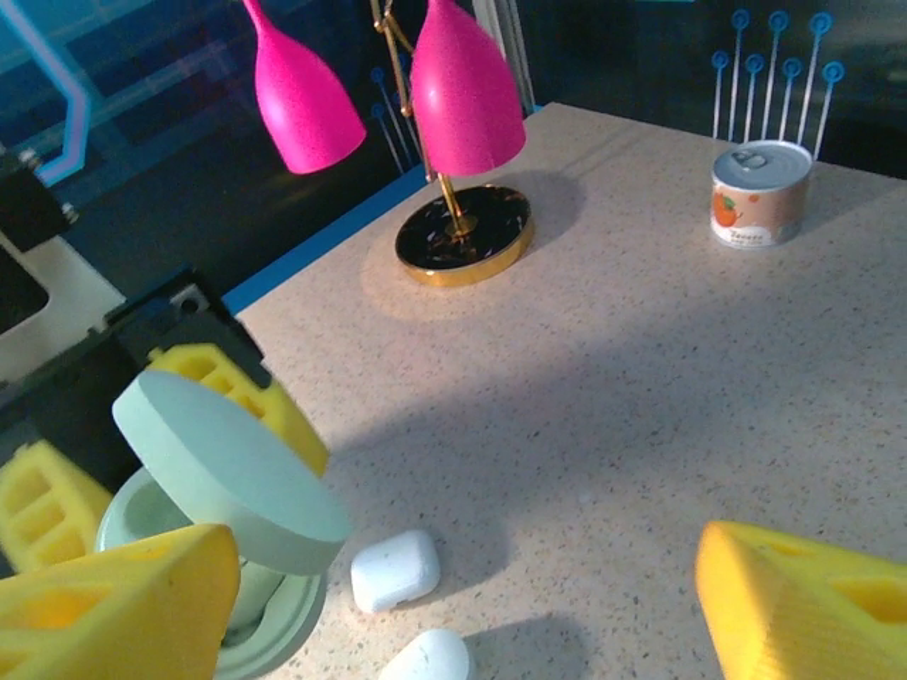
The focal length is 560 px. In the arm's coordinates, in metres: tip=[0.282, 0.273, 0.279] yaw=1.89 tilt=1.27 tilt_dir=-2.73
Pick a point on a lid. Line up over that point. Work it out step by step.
Lid: pixel (227, 468)
Spot straight below the gripper: below the picture
Offset right in the picture ≈ -0.040 m
Offset up in the picture ≈ 0.013 m
Picture right, in the arm's axes = (cos(yaw), sin(yaw)) = (cos(1.89), sin(1.89)) = (-0.314, 0.949)
Picture up, in the arm's axes = (-sin(yaw), cos(yaw)) = (-0.949, -0.314)
Move = offset right · picture right + offset up · picture up = -0.040 · (-0.314, 0.949) + 0.013 · (-0.949, -0.314) = (0.000, -0.042) m
Goal = tip + move = (0.282, 0.273) + (0.000, -0.042) = (0.282, 0.231) m
Distance to move = √(0.000² + (-0.042)²) = 0.042 m
Lined up before moving (within 0.02 m)? 0.042 ≥ 0.02, so no
